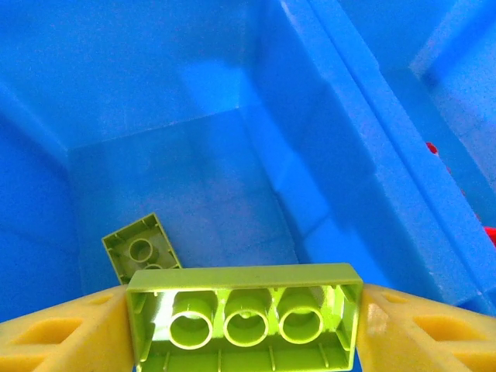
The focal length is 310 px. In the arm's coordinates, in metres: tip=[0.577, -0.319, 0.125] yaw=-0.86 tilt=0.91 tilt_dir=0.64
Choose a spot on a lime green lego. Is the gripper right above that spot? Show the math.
Lime green lego: at (244, 310)
Where the gripper would land: (246, 302)
Offset right in the image ≈ -0.001 m
Offset up in the image ≈ -0.003 m
Image right, in the arm's axes = (cos(yaw), sin(yaw)) = (cos(-0.86), sin(-0.86)) = (0.652, -0.758)
Image up, in the arm's axes = (-sin(yaw), cos(yaw)) = (0.758, 0.652)
Move = offset right · image right + offset up · image up = -0.001 · (0.652, -0.758) + (-0.003) · (0.758, 0.652) = (-0.003, -0.001) m
Goal = tip + move = (0.577, -0.319) + (-0.003, -0.001) = (0.574, -0.320) m
Distance to move = √((-0.003)² + (-0.001)²) = 0.003 m
Lined up (within 0.02 m)? 0.003 < 0.02, so yes
